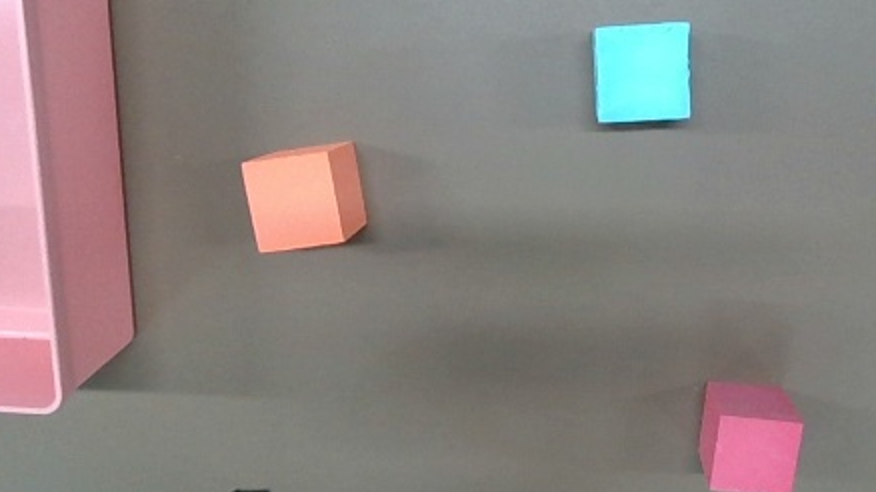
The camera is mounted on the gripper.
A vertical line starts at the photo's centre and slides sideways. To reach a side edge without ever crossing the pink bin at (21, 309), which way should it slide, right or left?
Right
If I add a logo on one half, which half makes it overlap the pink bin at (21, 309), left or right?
Left
